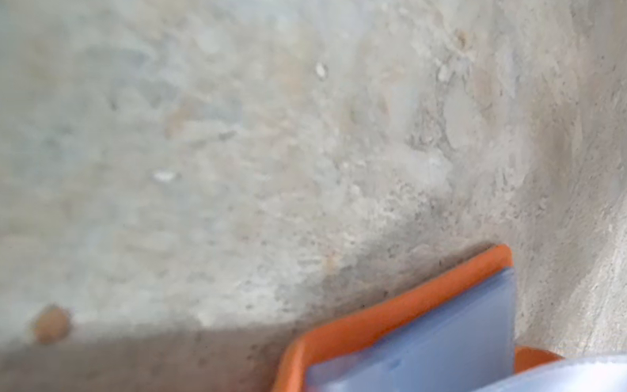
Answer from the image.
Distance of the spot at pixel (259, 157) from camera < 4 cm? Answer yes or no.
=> No.
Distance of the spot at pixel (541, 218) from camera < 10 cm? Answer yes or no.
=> No.
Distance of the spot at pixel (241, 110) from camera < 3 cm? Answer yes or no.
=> No.
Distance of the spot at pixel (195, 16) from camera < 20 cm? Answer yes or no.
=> Yes.
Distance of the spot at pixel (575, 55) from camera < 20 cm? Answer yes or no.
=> Yes.
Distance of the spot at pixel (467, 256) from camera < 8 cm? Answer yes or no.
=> No.
